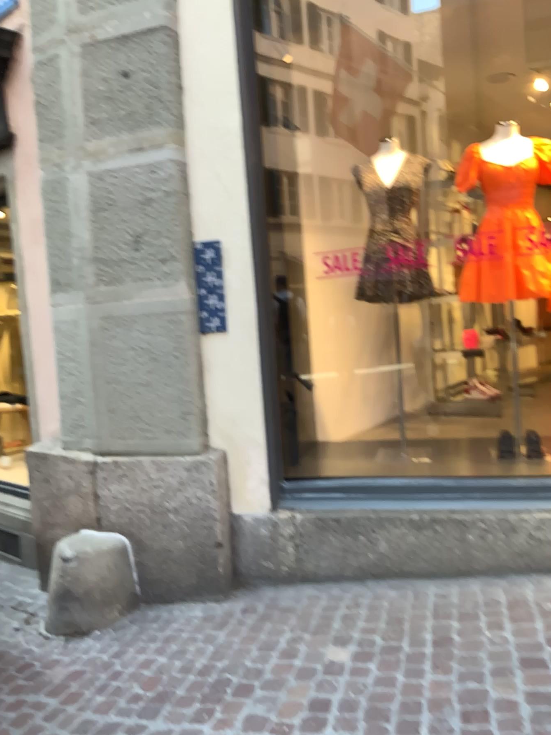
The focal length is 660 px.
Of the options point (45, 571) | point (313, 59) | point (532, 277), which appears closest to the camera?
point (532, 277)

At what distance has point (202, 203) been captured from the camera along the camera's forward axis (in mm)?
3232

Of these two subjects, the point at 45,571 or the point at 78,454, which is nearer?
the point at 78,454

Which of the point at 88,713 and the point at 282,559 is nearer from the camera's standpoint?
the point at 88,713

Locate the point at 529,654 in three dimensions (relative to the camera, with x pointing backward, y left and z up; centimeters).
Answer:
(-240, -92, -104)

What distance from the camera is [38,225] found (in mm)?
3800

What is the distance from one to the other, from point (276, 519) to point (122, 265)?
1474mm

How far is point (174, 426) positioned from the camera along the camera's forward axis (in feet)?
10.7

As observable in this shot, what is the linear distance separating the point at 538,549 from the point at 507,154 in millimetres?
1940

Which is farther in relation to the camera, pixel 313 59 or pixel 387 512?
pixel 313 59

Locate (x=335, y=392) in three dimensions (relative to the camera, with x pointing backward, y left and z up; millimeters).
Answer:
(-4575, -413, -172)

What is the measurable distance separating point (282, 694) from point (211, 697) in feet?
0.86

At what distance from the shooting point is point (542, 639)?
8.16 ft

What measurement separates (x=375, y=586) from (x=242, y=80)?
2503mm

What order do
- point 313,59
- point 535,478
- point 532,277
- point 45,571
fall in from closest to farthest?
point 535,478
point 532,277
point 45,571
point 313,59

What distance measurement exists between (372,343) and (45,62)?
9.12ft

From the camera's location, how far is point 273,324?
3342mm

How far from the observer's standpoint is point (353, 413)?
470cm

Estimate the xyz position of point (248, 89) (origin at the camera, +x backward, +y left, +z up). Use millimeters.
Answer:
(-3237, 131, 1359)

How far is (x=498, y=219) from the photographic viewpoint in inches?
133

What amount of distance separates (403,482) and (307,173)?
6.92 feet

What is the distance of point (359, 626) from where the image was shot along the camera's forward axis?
2761 mm

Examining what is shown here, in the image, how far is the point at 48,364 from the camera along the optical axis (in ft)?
12.6
